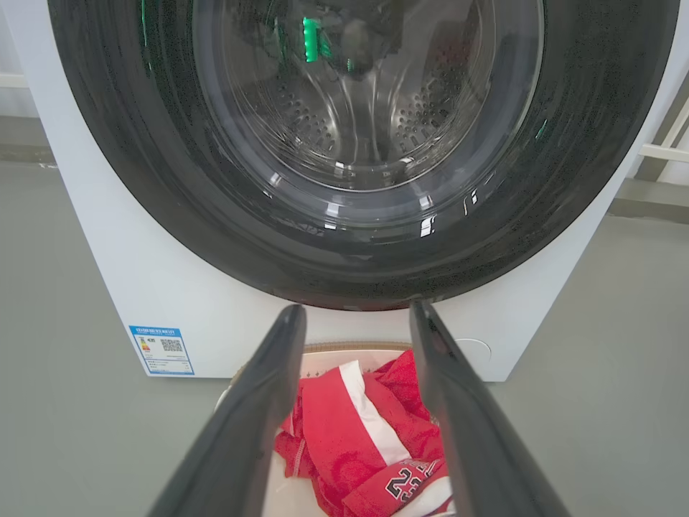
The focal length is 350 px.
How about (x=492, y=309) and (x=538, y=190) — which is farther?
(x=492, y=309)

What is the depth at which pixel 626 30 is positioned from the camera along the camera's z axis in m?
0.237

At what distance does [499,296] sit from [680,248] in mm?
945

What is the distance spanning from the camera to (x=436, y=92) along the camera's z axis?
317 millimetres

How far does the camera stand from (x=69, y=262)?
2.477 feet

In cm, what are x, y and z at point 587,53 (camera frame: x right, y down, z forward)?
(19.2, -16.2, 25.5)

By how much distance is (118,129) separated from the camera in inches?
11.32

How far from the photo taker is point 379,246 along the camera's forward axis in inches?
15.01

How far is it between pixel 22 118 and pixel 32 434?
1.031m

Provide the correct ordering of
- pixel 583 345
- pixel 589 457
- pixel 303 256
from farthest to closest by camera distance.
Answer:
1. pixel 583 345
2. pixel 589 457
3. pixel 303 256

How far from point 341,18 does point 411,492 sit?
0.450m

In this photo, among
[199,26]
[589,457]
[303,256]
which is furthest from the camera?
[589,457]

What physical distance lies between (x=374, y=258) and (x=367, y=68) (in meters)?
0.186

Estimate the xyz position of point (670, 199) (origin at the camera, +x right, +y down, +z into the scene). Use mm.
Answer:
(999, -181, 983)

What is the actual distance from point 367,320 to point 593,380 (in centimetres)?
45.5

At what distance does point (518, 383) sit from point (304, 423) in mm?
388

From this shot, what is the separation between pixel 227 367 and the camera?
20.88 inches

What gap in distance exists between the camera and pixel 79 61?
0.848 feet

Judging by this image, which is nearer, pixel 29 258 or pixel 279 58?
pixel 279 58

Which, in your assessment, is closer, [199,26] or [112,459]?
[199,26]

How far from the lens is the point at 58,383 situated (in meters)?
0.546

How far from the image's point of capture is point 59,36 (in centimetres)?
25.1

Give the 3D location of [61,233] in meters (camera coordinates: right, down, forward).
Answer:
(-0.647, -0.057, 0.823)
